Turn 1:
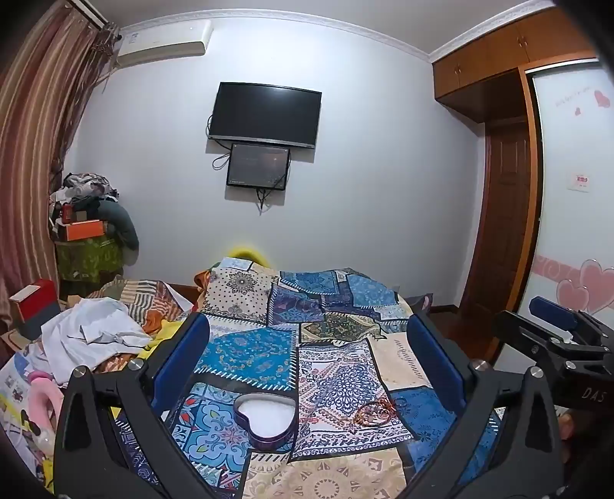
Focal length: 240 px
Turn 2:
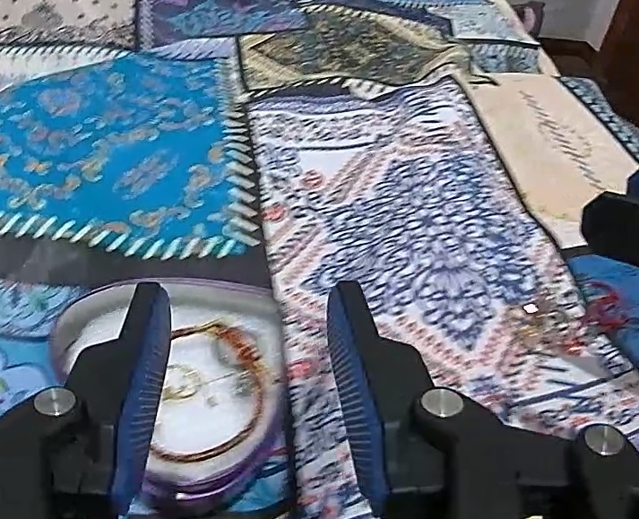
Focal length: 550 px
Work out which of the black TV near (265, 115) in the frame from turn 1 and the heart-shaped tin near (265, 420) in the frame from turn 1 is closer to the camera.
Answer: the heart-shaped tin
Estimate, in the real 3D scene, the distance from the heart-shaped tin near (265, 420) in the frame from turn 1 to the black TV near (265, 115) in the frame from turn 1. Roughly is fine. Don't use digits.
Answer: five feet
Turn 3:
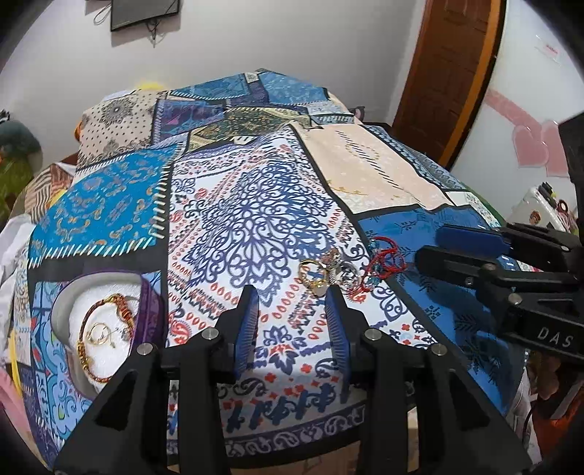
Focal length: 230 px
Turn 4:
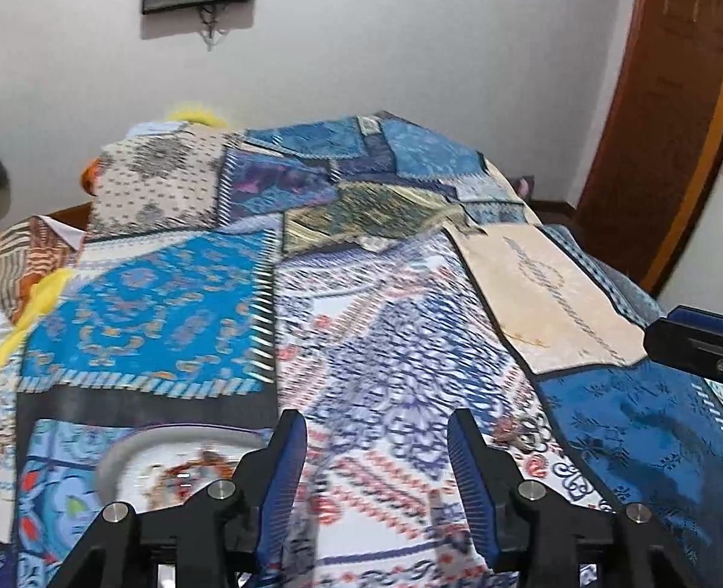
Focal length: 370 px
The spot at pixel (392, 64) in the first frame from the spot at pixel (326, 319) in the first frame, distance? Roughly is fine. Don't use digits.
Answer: seven feet
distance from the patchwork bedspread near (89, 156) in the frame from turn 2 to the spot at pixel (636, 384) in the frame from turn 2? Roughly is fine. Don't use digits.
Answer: one foot
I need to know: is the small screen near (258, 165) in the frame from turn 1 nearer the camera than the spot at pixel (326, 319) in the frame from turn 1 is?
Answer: no
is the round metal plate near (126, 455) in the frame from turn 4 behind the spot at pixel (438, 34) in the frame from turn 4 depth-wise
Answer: no
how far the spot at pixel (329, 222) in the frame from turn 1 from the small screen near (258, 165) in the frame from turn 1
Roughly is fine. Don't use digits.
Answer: two feet
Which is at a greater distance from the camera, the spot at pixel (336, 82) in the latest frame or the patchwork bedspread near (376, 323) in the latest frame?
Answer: the spot at pixel (336, 82) in the latest frame
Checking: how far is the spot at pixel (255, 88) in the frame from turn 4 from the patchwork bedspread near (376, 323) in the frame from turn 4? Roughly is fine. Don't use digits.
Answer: four feet
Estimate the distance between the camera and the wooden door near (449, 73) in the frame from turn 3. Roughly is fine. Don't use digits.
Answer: four feet
